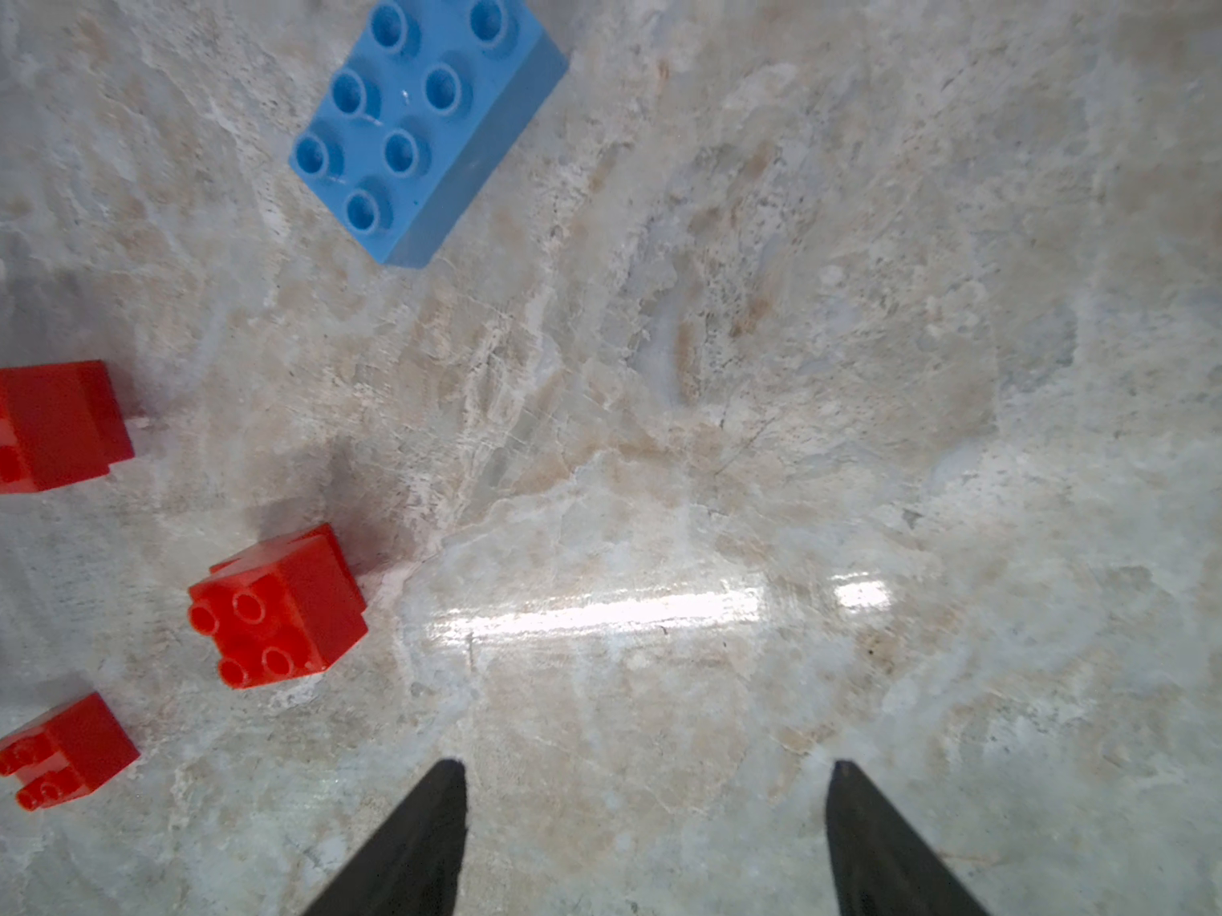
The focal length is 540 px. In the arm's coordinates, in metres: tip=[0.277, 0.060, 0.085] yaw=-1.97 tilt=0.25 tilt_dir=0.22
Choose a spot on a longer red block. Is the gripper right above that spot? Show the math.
Longer red block: pixel (17, 429)
Going straight down, the gripper lands at: (695, 590)
Offset right in the image ≈ -0.181 m
Offset up in the image ≈ 0.048 m
Image right, in the arm's axes = (cos(yaw), sin(yaw)) = (cos(-1.97), sin(-1.97)) = (-0.389, -0.921)
Image up, in the arm's axes = (-sin(yaw), cos(yaw)) = (0.921, -0.389)
Move = offset right × image right + offset up × image up = -0.181 × (-0.389, -0.921) + 0.048 × (0.921, -0.389) = (0.115, 0.148) m
Target = tip + move = (0.277, 0.060) + (0.115, 0.148) = (0.392, 0.208) m
Distance to move = √(0.115² + 0.148²) = 0.187 m
Lined up (within 0.02 m)? 0.187 ≥ 0.02, so no
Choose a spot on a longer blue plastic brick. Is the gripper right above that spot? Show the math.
Longer blue plastic brick: pixel (444, 82)
Going straight down, the gripper lands at: (695, 590)
Offset right in the image ≈ -0.057 m
Offset up in the image ≈ 0.122 m
Image right, in the arm's axes = (cos(yaw), sin(yaw)) = (cos(-1.97), sin(-1.97)) = (-0.389, -0.921)
Image up, in the arm's axes = (-sin(yaw), cos(yaw)) = (0.921, -0.389)
Move = offset right × image right + offset up × image up = -0.057 × (-0.389, -0.921) + 0.122 × (0.921, -0.389) = (0.135, 0.005) m
Target = tip + move = (0.277, 0.060) + (0.135, 0.005) = (0.412, 0.065) m
Distance to move = √(0.135² + 0.005²) = 0.135 m
Lined up (within 0.02 m)? 0.135 ≥ 0.02, so no
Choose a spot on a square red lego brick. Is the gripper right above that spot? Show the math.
Square red lego brick: pixel (279, 606)
Going straight down, the gripper lands at: (695, 590)
Offset right in the image ≈ -0.110 m
Offset up in the image ≈ 0.004 m
Image right, in the arm's axes = (cos(yaw), sin(yaw)) = (cos(-1.97), sin(-1.97)) = (-0.389, -0.921)
Image up, in the arm's axes = (-sin(yaw), cos(yaw)) = (0.921, -0.389)
Move = offset right × image right + offset up × image up = -0.110 × (-0.389, -0.921) + 0.004 × (0.921, -0.389) = (0.046, 0.100) m
Target = tip + move = (0.277, 0.060) + (0.046, 0.100) = (0.323, 0.160) m
Distance to move = √(0.046² + 0.100²) = 0.110 m
Lined up (within 0.02 m)? 0.110 ≥ 0.02, so no
